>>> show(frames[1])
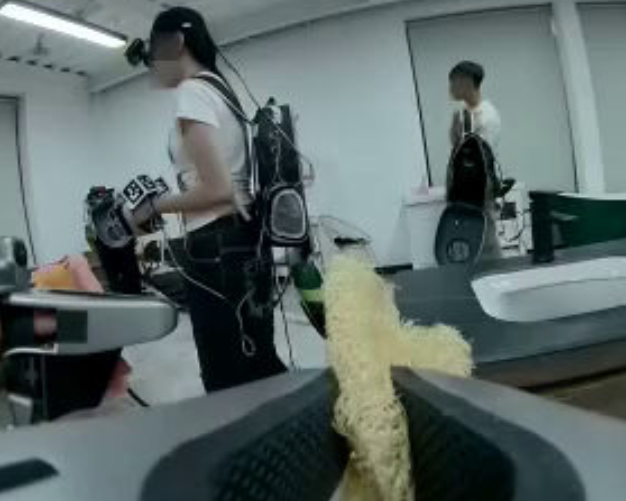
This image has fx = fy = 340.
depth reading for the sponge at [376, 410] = 0.10 meters
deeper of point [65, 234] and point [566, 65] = point [65, 234]
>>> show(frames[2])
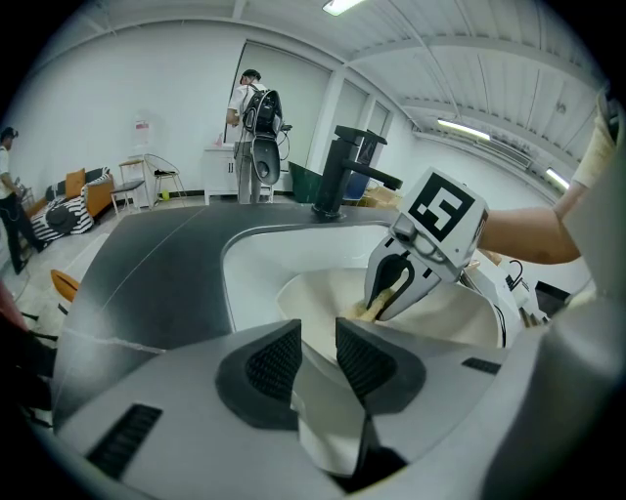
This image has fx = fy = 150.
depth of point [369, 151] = 3.33 meters
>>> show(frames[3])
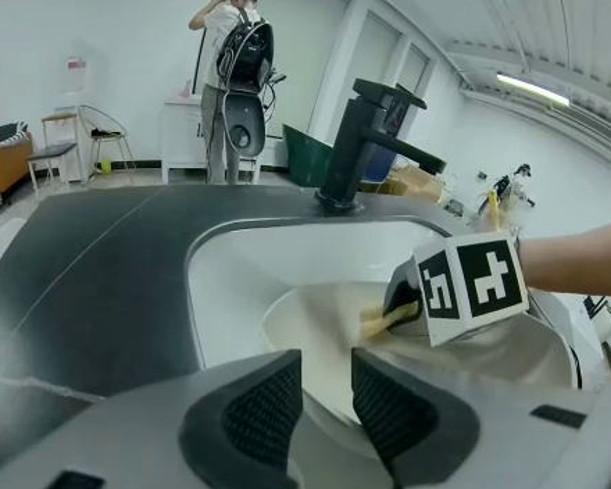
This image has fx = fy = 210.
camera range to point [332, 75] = 2.38 meters
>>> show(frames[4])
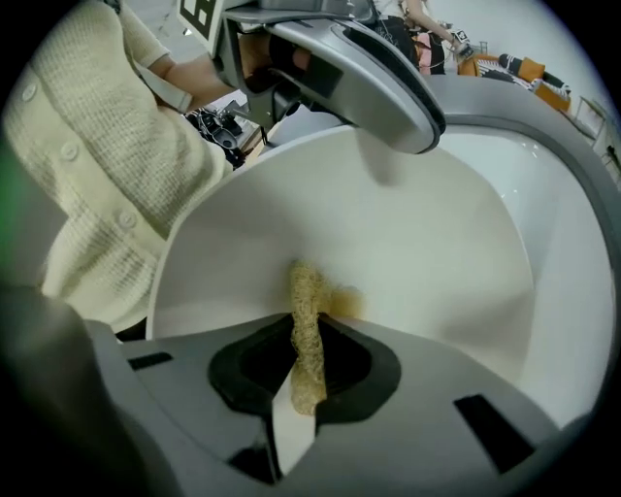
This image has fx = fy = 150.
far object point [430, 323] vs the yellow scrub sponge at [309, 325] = point [430, 323]
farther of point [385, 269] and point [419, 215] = point [385, 269]
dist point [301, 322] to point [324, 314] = 0.02 meters
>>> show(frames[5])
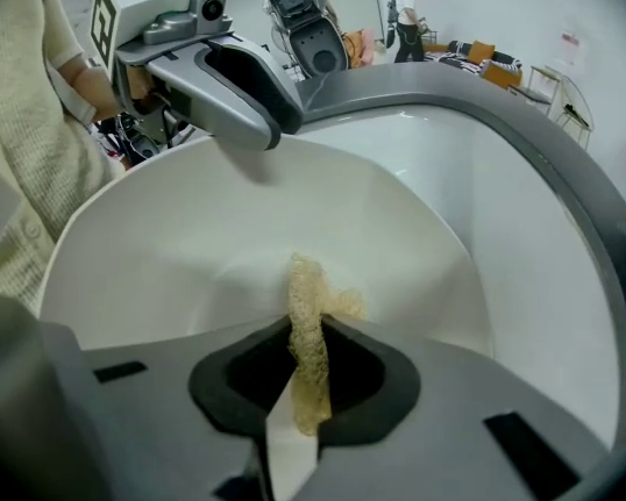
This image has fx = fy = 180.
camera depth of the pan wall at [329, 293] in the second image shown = 0.30 meters
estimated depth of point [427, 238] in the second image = 0.13 meters
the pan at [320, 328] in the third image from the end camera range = 0.27 meters
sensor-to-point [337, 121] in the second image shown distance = 2.50 meters
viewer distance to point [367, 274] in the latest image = 0.17 meters
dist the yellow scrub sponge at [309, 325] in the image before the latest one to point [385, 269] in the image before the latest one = 0.09 meters
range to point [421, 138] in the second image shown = 3.27 meters
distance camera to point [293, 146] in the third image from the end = 2.38 meters
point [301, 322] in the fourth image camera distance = 0.10 meters
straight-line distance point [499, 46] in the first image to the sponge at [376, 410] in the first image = 3.89 meters
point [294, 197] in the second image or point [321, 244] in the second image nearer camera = point [321, 244] in the second image
